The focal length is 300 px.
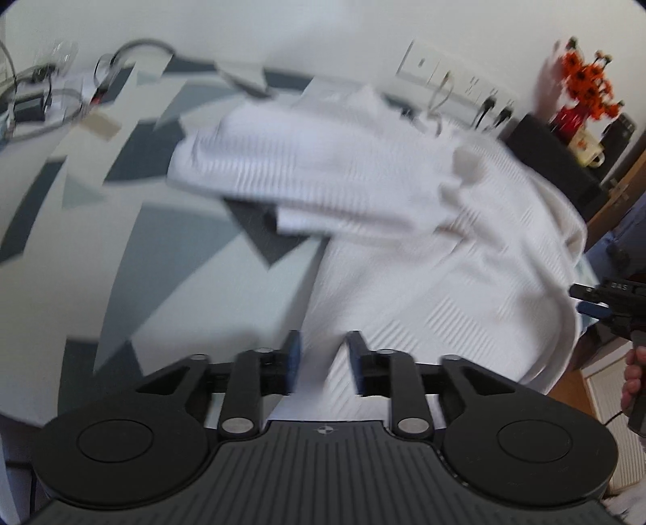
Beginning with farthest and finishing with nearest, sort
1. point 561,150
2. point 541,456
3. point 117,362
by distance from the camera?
point 561,150, point 117,362, point 541,456

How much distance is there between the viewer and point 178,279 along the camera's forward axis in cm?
20.8

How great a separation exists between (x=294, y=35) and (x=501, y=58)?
0.533 m

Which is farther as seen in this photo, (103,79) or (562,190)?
(562,190)

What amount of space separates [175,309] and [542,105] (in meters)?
1.094

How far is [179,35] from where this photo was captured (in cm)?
38.7

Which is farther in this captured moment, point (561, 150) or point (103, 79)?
point (561, 150)

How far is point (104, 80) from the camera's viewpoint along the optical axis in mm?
340

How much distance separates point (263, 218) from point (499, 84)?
30.69 inches

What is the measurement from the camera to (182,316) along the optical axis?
19.2 cm

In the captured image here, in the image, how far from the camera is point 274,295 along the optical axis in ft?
0.737

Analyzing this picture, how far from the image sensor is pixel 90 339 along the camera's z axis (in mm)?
156

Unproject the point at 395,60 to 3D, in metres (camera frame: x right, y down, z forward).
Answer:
(0.158, -0.451, 0.539)

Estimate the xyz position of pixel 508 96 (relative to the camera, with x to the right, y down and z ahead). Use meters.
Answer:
(0.532, -0.486, 0.644)

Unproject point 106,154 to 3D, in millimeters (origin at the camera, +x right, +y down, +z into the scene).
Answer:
(-241, -123, 253)

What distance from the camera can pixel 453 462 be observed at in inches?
1.83

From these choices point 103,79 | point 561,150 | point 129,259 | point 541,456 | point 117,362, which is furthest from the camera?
point 561,150

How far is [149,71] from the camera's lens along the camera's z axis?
37.6 centimetres

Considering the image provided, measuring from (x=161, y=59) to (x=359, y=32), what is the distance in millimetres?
389

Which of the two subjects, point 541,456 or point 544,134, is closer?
point 541,456

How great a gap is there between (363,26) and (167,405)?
0.661 meters

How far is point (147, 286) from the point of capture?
19.6 cm

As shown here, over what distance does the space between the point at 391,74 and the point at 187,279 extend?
0.621 meters
